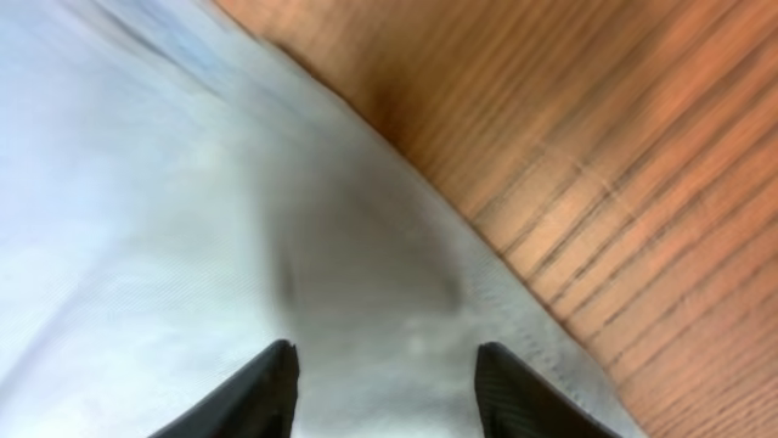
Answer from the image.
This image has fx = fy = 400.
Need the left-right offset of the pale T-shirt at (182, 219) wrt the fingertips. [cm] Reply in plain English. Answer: 5.4 centimetres left, more or less.
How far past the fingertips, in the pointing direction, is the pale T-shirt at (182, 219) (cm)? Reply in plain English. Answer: About 2.2 centimetres, forward only.
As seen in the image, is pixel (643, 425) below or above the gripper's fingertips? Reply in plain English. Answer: In the image, pixel (643, 425) is below the gripper's fingertips.
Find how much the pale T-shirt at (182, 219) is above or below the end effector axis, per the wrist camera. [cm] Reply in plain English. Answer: Around 2.7 centimetres up, I think.
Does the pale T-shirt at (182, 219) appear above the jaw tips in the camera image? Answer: Yes.
